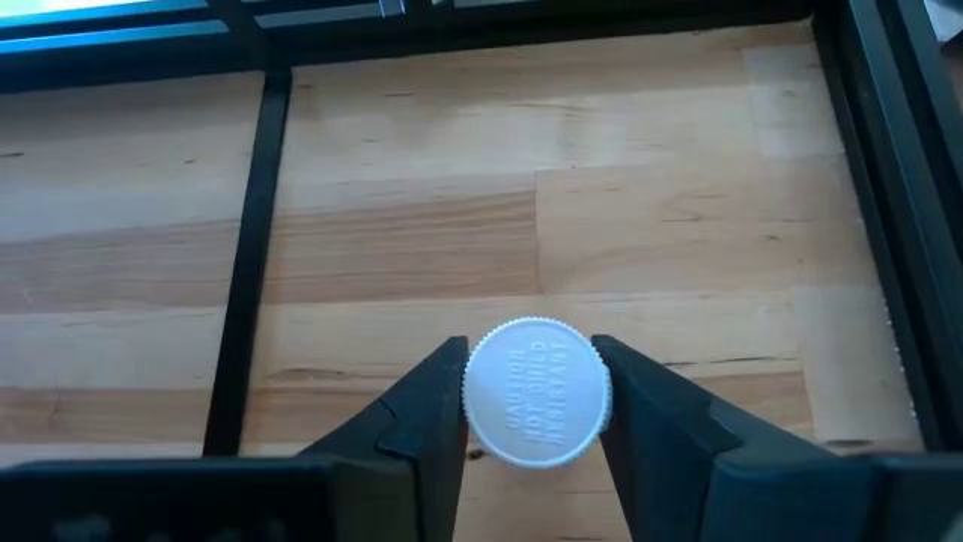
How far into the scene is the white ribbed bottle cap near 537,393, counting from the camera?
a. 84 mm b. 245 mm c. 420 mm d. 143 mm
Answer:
a
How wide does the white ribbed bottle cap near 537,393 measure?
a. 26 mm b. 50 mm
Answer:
a
